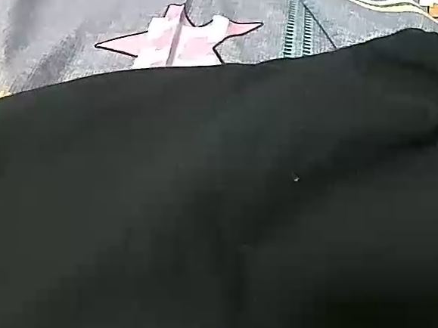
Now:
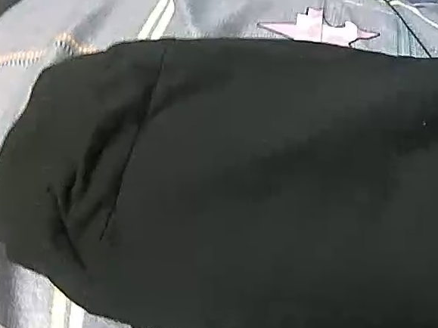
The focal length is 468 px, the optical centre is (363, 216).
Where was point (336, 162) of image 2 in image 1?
[145, 285]
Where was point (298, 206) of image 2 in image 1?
out of view
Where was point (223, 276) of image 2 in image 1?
out of view
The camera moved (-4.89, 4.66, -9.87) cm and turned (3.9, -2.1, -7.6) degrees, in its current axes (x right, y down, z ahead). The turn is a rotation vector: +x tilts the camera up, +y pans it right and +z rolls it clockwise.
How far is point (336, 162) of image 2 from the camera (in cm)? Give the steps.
Same point in image 1: (145, 285)
Lens distortion: too large to triangulate
Estimated depth ≈ 22.6 cm
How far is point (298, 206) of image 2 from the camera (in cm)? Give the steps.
Same point in image 1: out of view, so can't triangulate
Estimated depth ≈ 20.8 cm
